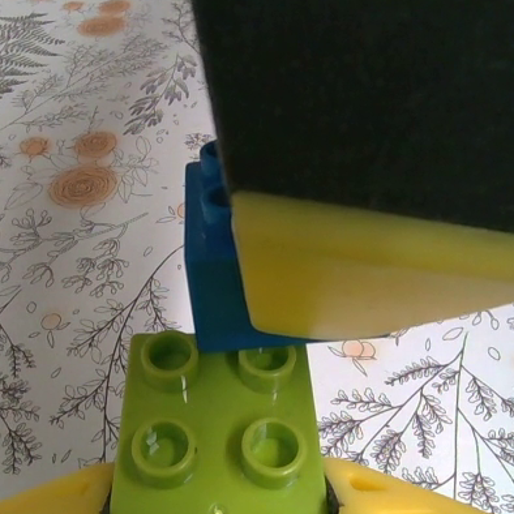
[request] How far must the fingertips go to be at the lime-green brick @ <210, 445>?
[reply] about 0.020 m
